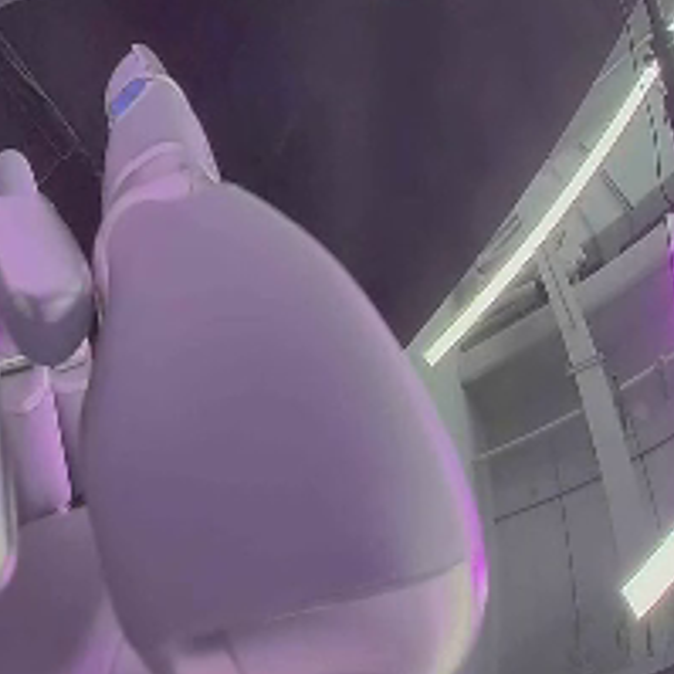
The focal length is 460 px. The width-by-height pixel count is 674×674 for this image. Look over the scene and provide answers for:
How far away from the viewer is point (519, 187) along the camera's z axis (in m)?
1.166

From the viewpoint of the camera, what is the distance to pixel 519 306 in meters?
3.100

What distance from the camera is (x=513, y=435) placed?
3073 millimetres

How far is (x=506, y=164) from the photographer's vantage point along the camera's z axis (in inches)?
44.00

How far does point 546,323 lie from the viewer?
9.766 ft
